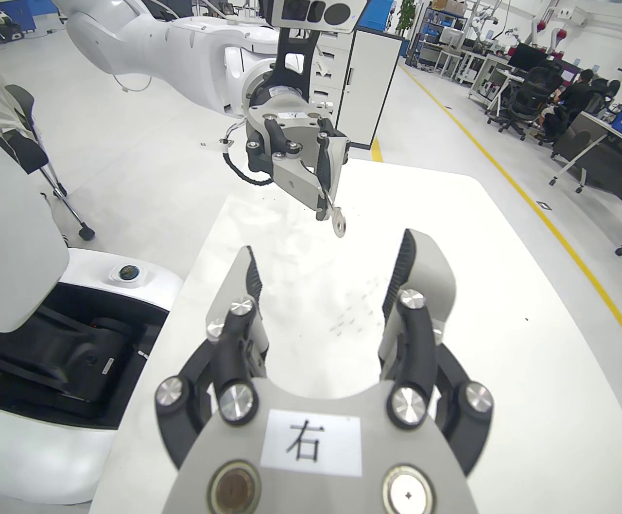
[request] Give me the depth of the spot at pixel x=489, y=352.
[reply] ~0.28 meters
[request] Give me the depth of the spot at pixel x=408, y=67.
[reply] ~5.61 meters
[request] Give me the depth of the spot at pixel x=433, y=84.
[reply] ~5.18 meters
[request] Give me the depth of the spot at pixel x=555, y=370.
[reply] ~0.27 meters
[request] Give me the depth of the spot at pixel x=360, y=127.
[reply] ~2.24 meters
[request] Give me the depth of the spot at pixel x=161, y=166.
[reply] ~1.95 meters
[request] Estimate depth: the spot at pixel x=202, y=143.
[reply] ~2.27 meters
